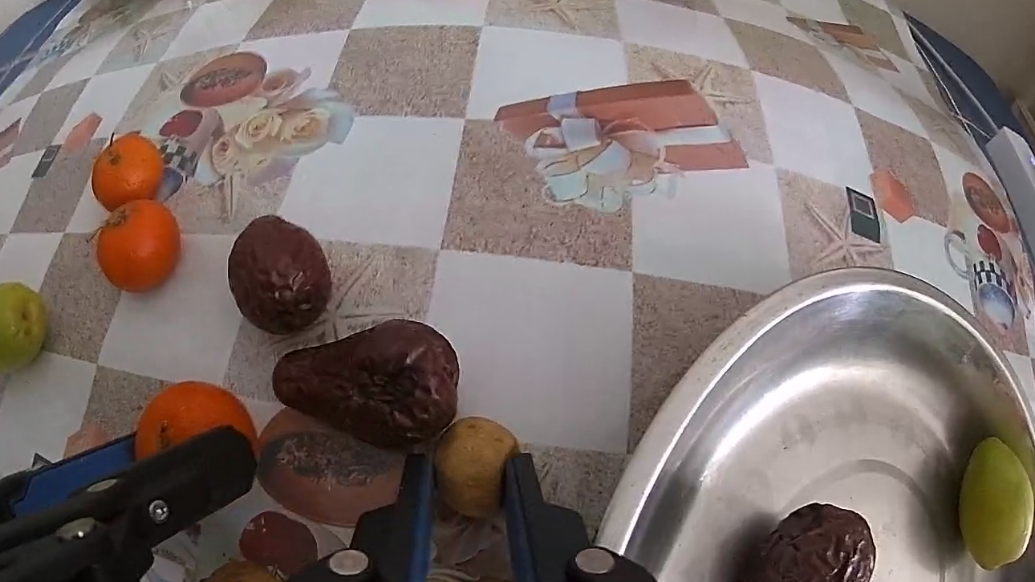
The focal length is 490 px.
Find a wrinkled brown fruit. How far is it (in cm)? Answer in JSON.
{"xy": [386, 383], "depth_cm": 12.3}
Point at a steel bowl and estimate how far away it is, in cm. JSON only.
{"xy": [854, 390], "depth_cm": 13.7}
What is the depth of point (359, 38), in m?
0.207
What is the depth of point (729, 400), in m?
0.126
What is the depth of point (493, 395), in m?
0.149
